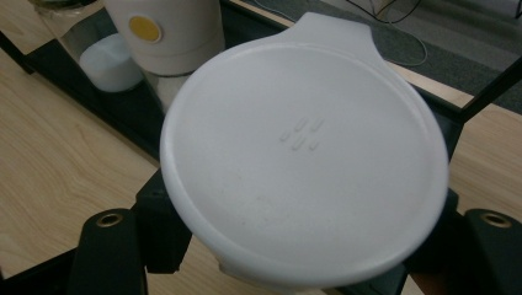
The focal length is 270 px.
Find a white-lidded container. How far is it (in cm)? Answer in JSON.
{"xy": [305, 156], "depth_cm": 6.6}
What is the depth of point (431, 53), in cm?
126.3
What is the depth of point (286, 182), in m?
0.06
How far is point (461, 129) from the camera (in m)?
0.24
